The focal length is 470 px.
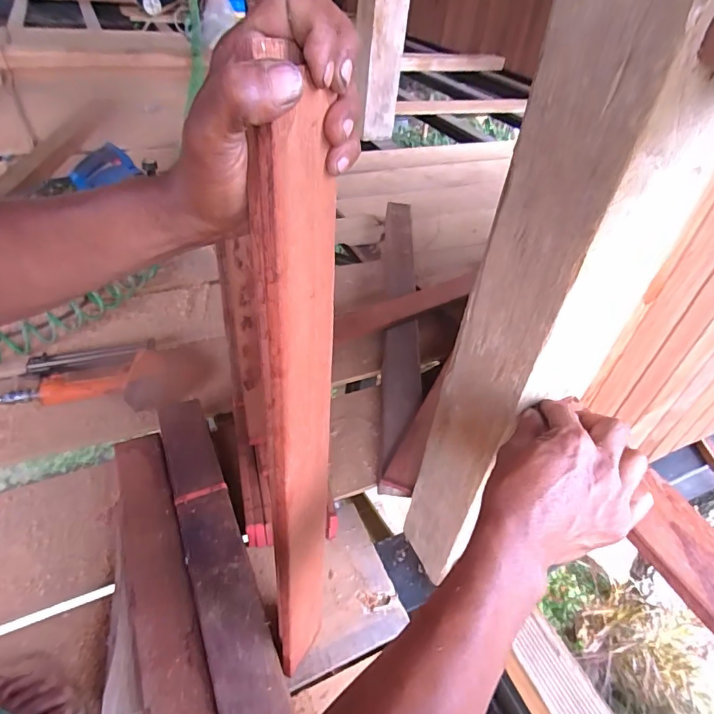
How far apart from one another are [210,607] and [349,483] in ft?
0.900

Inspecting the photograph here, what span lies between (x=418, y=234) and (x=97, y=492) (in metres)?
1.031

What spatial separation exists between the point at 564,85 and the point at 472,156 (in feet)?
5.527

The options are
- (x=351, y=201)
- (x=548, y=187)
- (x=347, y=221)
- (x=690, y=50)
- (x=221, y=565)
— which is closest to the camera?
(x=690, y=50)

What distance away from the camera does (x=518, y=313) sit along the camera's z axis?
37.4 cm

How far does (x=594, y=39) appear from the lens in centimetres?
26.5

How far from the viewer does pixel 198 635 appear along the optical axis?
518 mm

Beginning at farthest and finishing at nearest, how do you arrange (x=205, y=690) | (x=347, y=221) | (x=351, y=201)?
(x=351, y=201) > (x=347, y=221) > (x=205, y=690)

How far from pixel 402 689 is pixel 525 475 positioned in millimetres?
150

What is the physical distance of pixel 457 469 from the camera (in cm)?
51.5

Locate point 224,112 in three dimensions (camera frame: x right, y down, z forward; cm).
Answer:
(-5.6, -10.3, 19.7)

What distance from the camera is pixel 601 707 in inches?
19.42

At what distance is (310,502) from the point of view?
410 millimetres

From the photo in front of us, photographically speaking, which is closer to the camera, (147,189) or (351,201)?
(147,189)

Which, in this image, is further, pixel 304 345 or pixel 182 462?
pixel 182 462

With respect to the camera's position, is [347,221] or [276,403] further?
[347,221]

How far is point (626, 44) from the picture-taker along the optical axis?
0.249 metres

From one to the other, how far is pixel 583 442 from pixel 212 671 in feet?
1.423

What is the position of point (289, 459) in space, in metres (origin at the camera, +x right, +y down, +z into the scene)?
(-0.050, 0.076, 0.346)

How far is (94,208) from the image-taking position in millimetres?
277

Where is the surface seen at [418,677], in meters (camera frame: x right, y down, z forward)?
(0.033, 0.172, 0.251)

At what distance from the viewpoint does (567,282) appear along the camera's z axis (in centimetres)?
31.7

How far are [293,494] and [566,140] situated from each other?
31.6 centimetres
